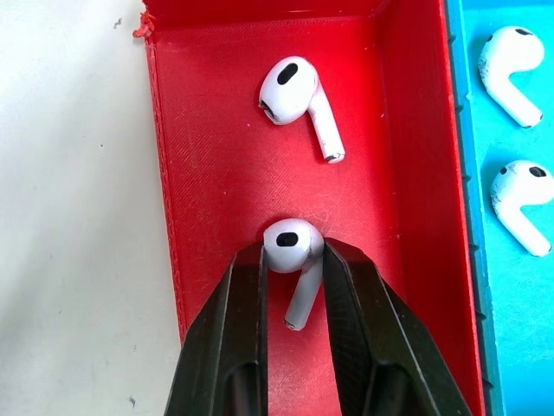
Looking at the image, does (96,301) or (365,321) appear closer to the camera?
(365,321)

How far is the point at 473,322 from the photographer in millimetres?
84

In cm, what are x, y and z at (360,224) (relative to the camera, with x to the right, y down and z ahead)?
(2.8, 0.6, 11.3)

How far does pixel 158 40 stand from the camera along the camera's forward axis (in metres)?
0.104

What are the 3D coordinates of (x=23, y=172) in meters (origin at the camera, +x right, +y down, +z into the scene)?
(-0.077, -0.011, 0.105)

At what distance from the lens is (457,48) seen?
0.086 m

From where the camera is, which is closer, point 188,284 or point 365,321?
point 365,321

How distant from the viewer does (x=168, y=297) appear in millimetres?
111

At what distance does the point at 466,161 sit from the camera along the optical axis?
87mm

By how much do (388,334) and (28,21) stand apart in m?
0.131

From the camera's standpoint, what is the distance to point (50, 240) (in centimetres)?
10.7

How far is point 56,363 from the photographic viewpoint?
0.357ft

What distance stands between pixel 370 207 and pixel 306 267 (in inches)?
1.16

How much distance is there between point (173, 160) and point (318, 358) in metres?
0.079

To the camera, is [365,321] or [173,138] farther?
[173,138]

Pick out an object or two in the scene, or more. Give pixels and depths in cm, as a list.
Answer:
- earbuds [293,256]: 9.9 cm

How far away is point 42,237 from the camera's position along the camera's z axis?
0.107m

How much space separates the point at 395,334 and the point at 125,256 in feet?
0.278
